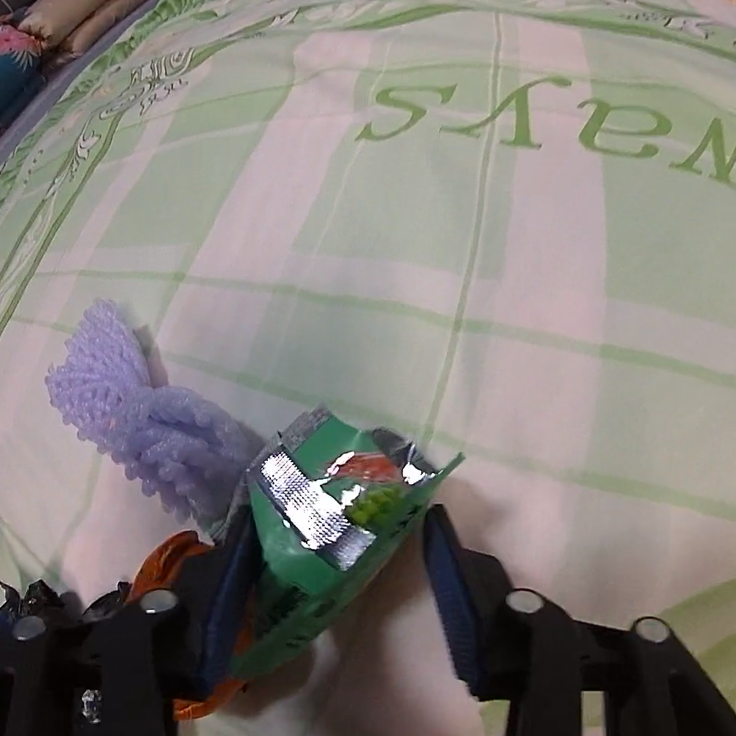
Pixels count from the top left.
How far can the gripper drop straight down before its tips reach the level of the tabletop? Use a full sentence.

To bring its tips level with the tabletop, the hand must descend 1.8 centimetres.

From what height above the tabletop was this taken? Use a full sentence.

The lens's height over the tabletop is 14.4 centimetres.

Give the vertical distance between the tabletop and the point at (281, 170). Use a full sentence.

Measured up from the tabletop, the point at (281, 170) is at 0.0 centimetres.

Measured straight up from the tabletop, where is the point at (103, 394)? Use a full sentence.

The point at (103, 394) is 2.8 centimetres above the tabletop.

